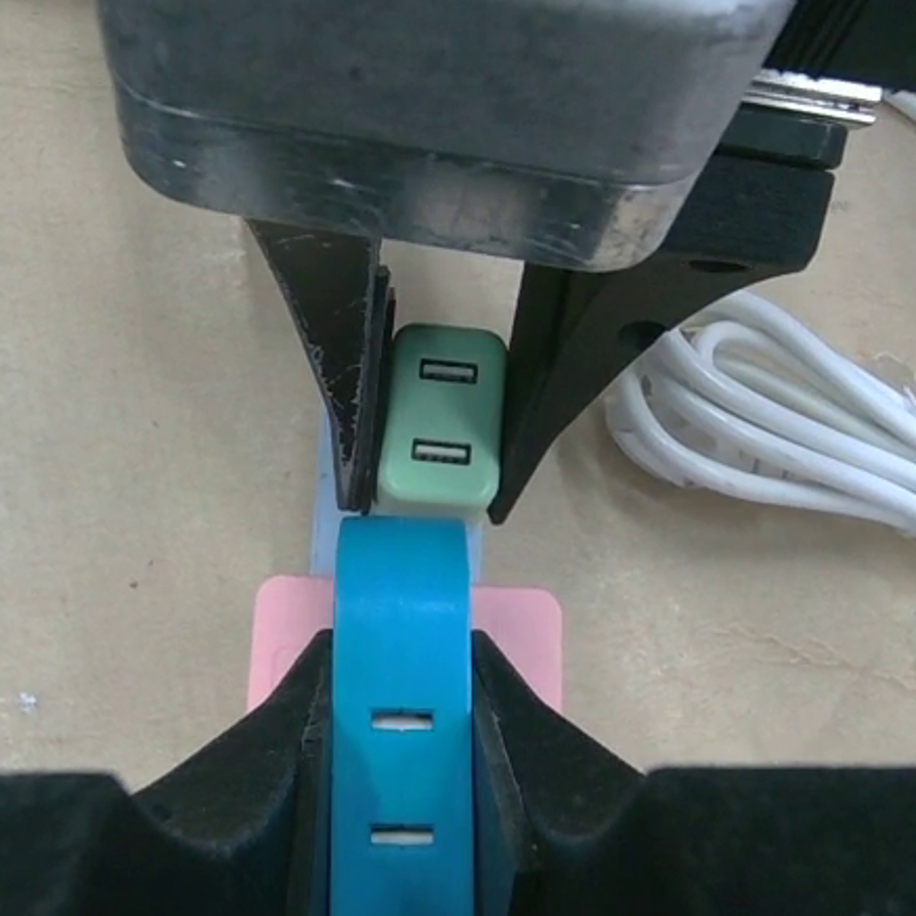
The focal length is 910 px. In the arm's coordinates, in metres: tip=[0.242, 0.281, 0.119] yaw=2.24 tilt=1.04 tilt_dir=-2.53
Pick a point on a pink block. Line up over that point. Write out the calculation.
Pink block: pixel (292, 608)
Spot straight below the gripper: (405, 641)
Error right in the picture ≈ -0.019 m
Error up in the picture ≈ 0.008 m
Picture right, in the arm's axes = (cos(yaw), sin(yaw)) = (cos(2.24), sin(2.24)) = (-0.620, 0.784)
Picture up, in the arm's axes = (-sin(yaw), cos(yaw)) = (-0.784, -0.620)
Move = error right · picture right + error up · picture up = -0.019 · (-0.620, 0.784) + 0.008 · (-0.784, -0.620) = (0.006, -0.020) m
New position = tip + move = (0.242, 0.281) + (0.006, -0.020) = (0.248, 0.261) m
Length of the move = √(0.006² + (-0.020)²) = 0.021 m
Already lined up (within 0.02 m)? 0.021 ≥ 0.02, so no
